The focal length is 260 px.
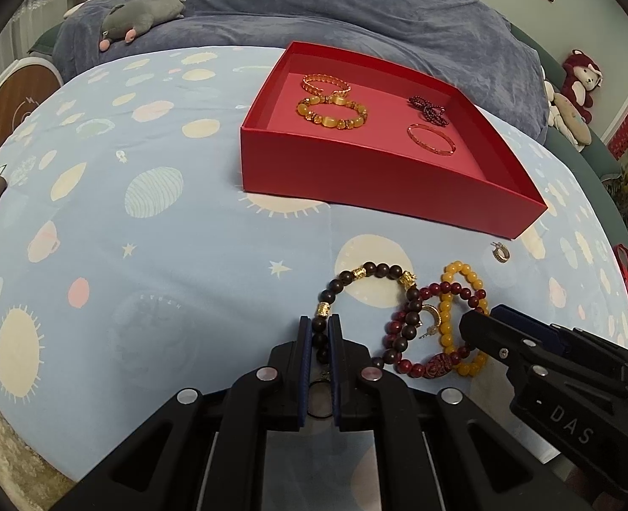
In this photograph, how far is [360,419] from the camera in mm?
64

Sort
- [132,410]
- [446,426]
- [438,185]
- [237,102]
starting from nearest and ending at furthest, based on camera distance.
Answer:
1. [446,426]
2. [132,410]
3. [438,185]
4. [237,102]

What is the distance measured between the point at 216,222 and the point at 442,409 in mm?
145

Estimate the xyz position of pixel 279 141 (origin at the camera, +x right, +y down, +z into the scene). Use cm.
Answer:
(-1.9, -6.0, 12.8)

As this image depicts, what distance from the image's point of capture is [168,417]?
0.179 ft

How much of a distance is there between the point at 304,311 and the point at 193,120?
0.656 ft

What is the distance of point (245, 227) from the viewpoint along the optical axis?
14.9 centimetres

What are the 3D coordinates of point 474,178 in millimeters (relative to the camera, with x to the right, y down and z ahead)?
(102, -49, 138)

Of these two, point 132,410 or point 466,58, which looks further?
point 466,58

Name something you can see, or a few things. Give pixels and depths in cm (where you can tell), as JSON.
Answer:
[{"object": "blue cloth", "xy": [148, 243], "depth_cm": 13.2}, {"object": "blue cover", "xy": [318, 18]}, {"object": "grey plush toy", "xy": [143, 13]}, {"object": "dark brown bead bracelet", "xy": [362, 273]}]

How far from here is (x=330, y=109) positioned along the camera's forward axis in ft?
0.790

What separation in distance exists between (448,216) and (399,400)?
5.92 inches

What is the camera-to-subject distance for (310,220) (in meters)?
0.160

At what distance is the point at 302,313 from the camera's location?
0.425 feet

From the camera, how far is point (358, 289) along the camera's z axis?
14.2cm

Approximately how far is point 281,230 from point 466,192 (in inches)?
4.86

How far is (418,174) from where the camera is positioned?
0.465 feet

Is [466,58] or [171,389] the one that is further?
[466,58]
